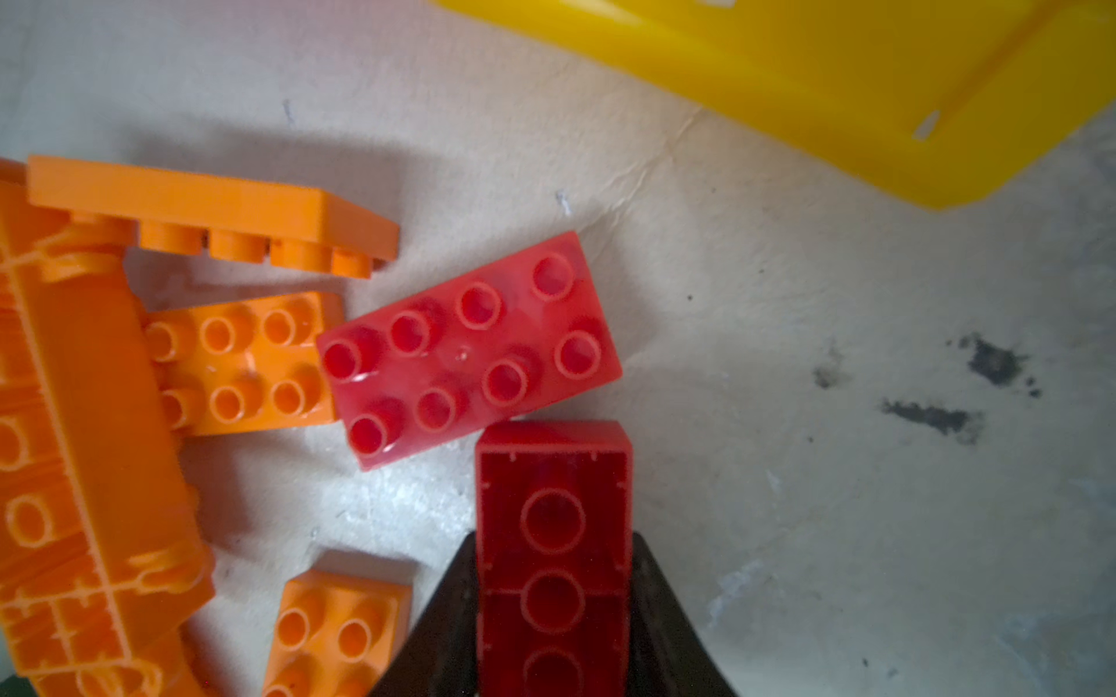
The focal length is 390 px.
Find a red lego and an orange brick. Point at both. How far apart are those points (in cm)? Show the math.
Red lego: at (494, 344), depth ≈ 8.5 cm
Orange brick: at (234, 354), depth ≈ 10.4 cm
Gap in the image plane ≈ 7.2 cm
Depth gap = 10.4 - 8.5 = 1.9 cm
Total distance = sqrt(gap in the image plane^2 + depth gap^2) = sqrt(7.2^2 + 1.9^2) = 7.4 cm
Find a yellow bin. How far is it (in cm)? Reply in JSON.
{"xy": [927, 93], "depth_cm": 6.0}
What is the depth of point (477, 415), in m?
0.087
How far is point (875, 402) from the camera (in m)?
0.098
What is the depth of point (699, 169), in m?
0.098
